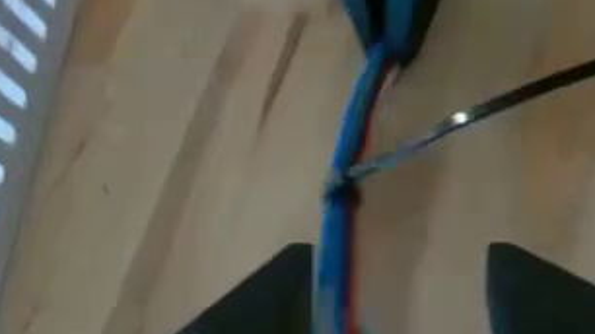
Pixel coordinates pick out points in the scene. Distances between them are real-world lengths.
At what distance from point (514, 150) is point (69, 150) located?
0.151 meters

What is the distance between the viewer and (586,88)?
185mm

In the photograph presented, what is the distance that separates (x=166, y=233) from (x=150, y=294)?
0.064 ft

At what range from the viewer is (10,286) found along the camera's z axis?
212 mm

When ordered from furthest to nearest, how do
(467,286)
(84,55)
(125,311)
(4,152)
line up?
1. (84,55)
2. (4,152)
3. (125,311)
4. (467,286)

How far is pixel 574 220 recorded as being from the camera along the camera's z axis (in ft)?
0.560

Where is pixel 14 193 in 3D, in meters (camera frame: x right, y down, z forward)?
(-0.096, 0.009, 0.220)

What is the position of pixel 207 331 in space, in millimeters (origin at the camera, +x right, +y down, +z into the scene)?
(-10, 18, 72)

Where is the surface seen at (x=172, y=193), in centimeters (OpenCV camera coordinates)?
(-4.1, 0.8, 20.9)

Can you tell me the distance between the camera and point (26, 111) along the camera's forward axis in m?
0.228

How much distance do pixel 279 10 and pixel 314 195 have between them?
7.3 centimetres

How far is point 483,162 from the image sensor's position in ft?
0.606

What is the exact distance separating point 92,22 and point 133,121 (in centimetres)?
5.2

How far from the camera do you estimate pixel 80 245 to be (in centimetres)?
21.1

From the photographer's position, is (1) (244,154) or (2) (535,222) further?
(1) (244,154)

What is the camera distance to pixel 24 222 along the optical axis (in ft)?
0.725

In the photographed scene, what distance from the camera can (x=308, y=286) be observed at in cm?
9.1

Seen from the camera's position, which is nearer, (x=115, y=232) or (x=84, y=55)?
(x=115, y=232)

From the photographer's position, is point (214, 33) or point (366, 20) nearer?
point (366, 20)

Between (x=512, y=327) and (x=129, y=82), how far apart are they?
178 millimetres

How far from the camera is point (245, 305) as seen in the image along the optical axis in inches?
3.09

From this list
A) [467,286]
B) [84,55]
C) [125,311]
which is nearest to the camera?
[467,286]

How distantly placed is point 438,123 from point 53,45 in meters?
0.147
